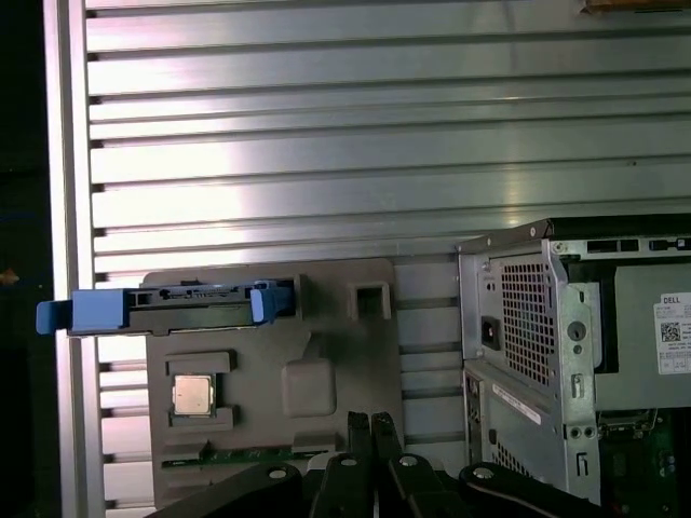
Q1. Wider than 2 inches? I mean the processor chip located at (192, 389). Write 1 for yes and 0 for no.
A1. 0

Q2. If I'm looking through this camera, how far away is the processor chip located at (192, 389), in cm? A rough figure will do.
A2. 35 centimeters

